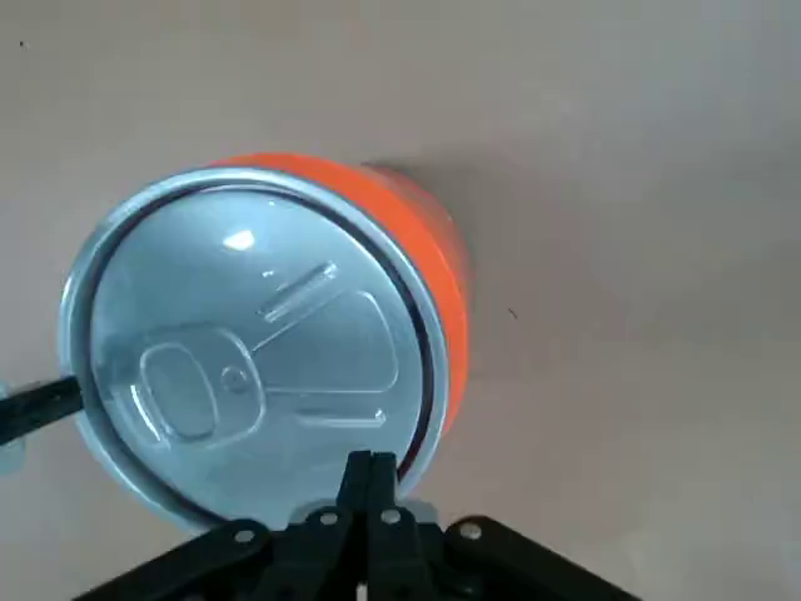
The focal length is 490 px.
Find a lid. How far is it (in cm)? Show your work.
Position in the image: (252, 337)
Opposite edges: (202, 170), (297, 510)
Size in pixels = √((297 − 202)² + (510 − 170)²) = 353 px
True size ≈ 14.5 cm
Distance = focal length × true size / size in pixels = 490 × 14.5 / 353 = 20.1 cm
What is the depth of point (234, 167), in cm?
17.9
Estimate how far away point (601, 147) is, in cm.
35.0
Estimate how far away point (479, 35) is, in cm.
34.4
